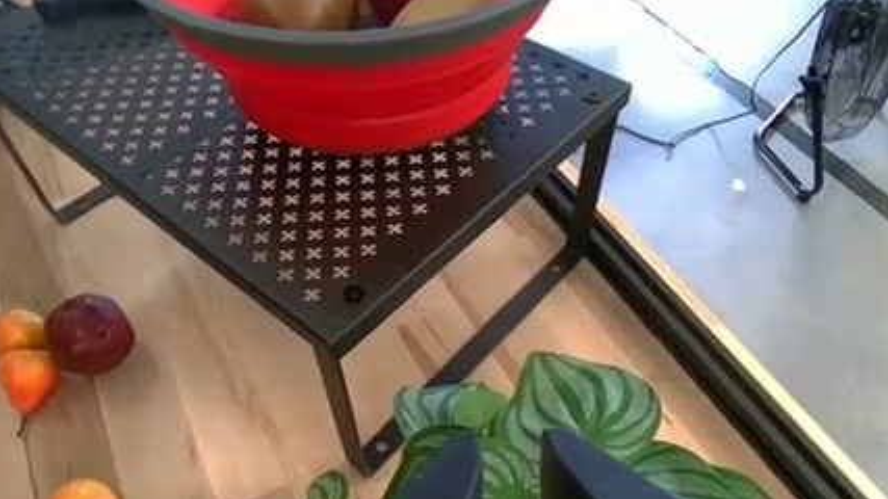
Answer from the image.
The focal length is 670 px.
To head to the red bowl at (356, 90), should the dark red fruit at (90, 329) move down or up in the image?
A) down
B) up
Answer: B
Getting the red bowl at (356, 90) to the dark red fruit at (90, 329) means moving it which way on screen, right or left?
A) left
B) right
Answer: A
Estimate the width of the dark red fruit at (90, 329): is it below 20 millimetres?
A) Yes
B) No
Answer: B
Taking the dark red fruit at (90, 329) as the reference, is the red bowl at (356, 90) farther or closer from the camera's point of view?
A) closer
B) farther
Answer: A
Toward the red bowl at (356, 90) in the image: is the leafy plant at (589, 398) moved up or down?
A) up
B) down
Answer: A
Thinking about the dark red fruit at (90, 329), would the leafy plant need to go farther away from the camera or closer to the camera to end up in the same spot?
A) farther
B) closer
Answer: A
